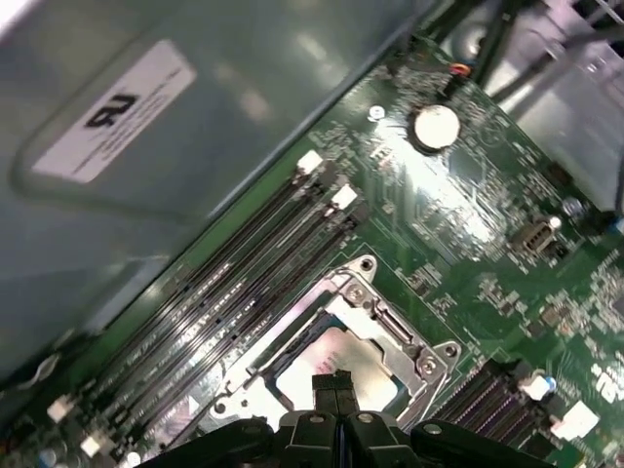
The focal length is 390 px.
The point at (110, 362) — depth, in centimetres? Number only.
17.5
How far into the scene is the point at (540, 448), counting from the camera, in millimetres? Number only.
161
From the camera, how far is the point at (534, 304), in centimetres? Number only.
17.9
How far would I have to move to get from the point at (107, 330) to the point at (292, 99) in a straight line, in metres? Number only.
0.131
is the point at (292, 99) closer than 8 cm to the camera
Nope.
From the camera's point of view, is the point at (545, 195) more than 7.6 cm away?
Yep.
